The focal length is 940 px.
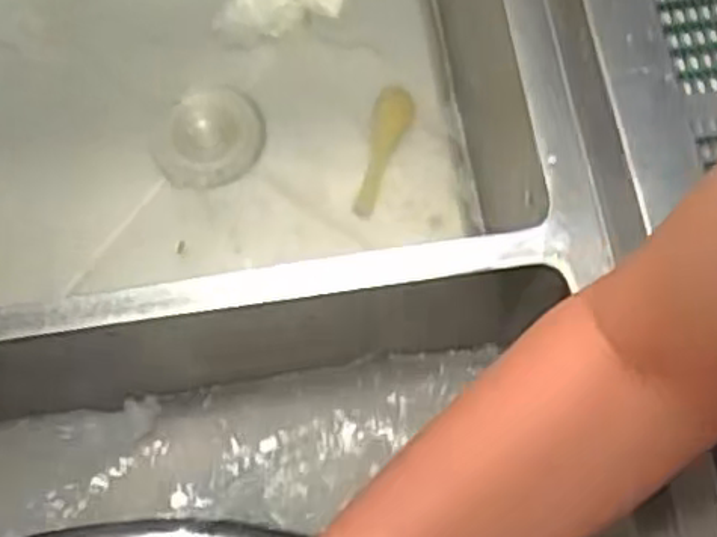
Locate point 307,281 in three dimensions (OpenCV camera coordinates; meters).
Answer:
(-0.033, 0.008, 0.600)

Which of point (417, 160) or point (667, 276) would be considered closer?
point (667, 276)

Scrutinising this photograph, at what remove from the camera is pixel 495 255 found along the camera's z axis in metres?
0.605

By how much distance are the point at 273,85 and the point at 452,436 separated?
2.039 ft

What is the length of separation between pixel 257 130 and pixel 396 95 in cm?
13.8

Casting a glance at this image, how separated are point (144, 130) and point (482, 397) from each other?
64.5 centimetres

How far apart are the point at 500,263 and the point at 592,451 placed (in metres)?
0.245

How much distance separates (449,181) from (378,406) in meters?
0.225

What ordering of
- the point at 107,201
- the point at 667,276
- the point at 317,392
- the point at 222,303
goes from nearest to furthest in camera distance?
the point at 667,276 < the point at 222,303 < the point at 317,392 < the point at 107,201

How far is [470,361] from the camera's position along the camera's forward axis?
0.816 meters

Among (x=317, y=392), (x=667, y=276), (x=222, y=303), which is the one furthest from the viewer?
(x=317, y=392)

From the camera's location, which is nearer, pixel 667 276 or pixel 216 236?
pixel 667 276

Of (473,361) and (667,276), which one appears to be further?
(473,361)

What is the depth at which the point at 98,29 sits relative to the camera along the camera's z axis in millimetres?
994

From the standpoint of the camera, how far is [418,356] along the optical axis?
31.80 inches

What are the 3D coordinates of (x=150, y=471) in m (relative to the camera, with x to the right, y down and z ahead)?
(-0.179, 0.175, 0.810)

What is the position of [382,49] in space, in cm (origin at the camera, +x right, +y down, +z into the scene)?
(2.4, -21.4, 91.1)

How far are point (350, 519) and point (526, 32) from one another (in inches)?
15.70

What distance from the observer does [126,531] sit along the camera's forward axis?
2.207 ft

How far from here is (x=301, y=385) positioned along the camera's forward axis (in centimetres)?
80.9

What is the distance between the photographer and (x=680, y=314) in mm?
354

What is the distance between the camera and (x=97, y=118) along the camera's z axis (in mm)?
926

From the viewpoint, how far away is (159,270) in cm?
86.8
